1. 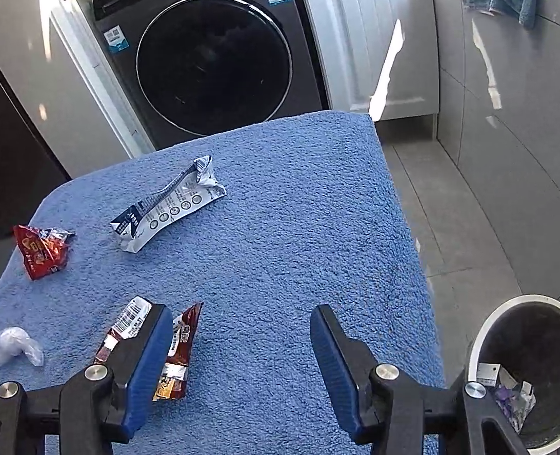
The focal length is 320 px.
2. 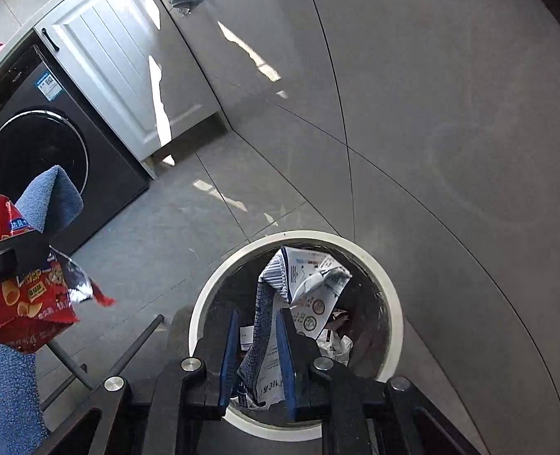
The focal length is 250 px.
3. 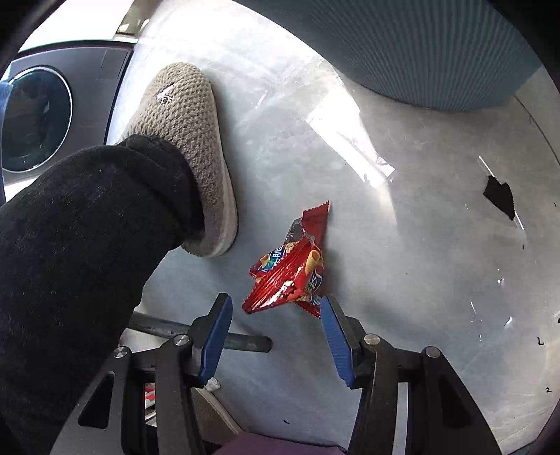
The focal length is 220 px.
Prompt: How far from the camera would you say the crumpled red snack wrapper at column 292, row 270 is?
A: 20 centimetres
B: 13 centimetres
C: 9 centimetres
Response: B

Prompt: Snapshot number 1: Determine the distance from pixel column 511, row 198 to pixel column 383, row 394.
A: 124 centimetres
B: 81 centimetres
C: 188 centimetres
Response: B

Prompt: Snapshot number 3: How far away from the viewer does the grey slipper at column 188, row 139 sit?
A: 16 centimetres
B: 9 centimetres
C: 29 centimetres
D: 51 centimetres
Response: A

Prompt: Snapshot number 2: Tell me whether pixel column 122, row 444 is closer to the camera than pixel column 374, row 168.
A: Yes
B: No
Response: A

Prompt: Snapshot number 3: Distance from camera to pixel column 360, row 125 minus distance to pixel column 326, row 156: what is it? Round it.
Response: -2 centimetres

